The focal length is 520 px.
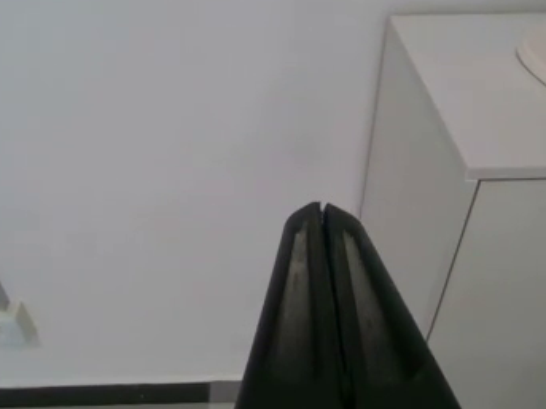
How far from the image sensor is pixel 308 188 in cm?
60.5

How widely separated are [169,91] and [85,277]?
291 mm

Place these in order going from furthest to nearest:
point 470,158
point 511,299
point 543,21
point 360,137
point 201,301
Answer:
point 201,301 → point 360,137 → point 543,21 → point 511,299 → point 470,158

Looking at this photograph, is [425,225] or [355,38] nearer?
[425,225]

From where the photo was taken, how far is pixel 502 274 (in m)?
0.355

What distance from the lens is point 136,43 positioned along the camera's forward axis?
0.506 m

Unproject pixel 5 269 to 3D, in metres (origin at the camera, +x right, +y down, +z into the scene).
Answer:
(-0.343, 0.084, 0.666)

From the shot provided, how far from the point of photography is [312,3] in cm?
49.4

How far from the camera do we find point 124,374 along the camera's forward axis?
807mm

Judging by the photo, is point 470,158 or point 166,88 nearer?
point 470,158

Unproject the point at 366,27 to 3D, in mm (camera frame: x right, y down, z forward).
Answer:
(89, -167, 506)

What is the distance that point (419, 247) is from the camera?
391 millimetres

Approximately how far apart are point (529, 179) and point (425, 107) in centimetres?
9.6

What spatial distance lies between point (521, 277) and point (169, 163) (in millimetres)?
377

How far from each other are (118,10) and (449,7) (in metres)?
0.307

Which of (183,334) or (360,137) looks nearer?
(360,137)

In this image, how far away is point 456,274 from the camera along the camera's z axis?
0.350 meters

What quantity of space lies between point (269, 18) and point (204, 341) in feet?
1.553

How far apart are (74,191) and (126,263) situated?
11.9 cm

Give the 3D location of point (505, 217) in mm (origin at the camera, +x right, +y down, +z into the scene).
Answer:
(145, 8, 323)

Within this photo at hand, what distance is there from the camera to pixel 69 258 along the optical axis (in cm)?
65.7

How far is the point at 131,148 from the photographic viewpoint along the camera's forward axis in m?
0.570

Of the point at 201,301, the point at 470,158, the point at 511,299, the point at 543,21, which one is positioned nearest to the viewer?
the point at 470,158
